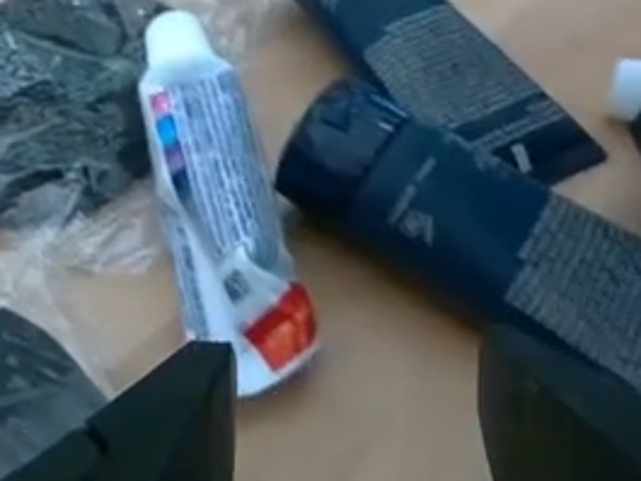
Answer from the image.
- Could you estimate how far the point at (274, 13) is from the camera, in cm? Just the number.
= 22.5
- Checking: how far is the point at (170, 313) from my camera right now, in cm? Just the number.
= 15.3
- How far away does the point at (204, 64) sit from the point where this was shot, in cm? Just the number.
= 17.2
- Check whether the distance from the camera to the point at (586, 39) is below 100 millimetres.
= No.
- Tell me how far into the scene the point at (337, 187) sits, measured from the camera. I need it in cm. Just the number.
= 15.0
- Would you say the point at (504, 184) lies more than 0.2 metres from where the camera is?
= No.
